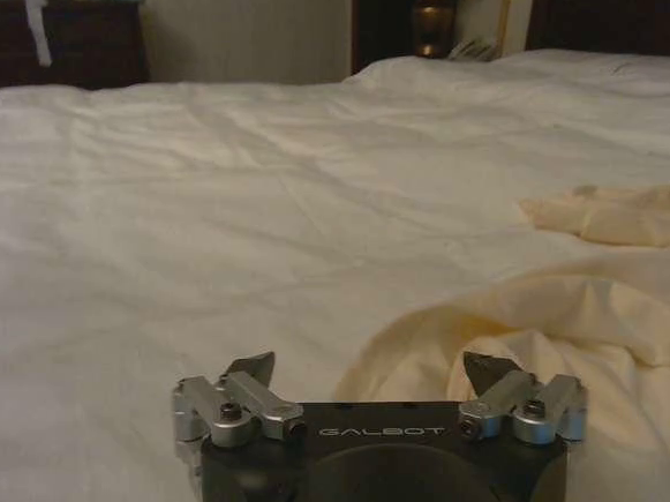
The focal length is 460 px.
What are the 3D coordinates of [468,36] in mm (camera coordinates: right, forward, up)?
(742, 2510, 1189)

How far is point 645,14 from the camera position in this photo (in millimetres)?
1662

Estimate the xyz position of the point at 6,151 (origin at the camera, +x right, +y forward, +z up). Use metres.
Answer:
(-0.501, 0.698, 0.151)

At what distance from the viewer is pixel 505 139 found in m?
0.755

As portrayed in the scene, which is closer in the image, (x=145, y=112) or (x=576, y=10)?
(x=145, y=112)

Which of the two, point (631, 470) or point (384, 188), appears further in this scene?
point (384, 188)

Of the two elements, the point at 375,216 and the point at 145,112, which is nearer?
the point at 375,216

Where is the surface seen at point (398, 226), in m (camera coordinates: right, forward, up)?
(0.066, 0.475, 0.025)

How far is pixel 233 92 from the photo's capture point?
128.8 cm

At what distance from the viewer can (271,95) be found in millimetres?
1298

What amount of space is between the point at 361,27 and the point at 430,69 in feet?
7.931

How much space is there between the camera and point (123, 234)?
16.52 inches

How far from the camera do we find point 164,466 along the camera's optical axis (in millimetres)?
201

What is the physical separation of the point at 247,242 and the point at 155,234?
8.6 centimetres

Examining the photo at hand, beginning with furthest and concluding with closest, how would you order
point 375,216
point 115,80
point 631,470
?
point 115,80, point 375,216, point 631,470

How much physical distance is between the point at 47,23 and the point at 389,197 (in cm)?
258.2

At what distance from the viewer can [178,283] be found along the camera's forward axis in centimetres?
35.8

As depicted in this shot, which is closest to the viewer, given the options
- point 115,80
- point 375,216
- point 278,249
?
point 278,249

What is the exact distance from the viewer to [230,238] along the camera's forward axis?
1.382ft

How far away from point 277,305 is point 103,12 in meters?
2.721

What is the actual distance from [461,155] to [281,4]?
3143 millimetres

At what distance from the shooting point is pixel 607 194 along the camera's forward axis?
505 mm
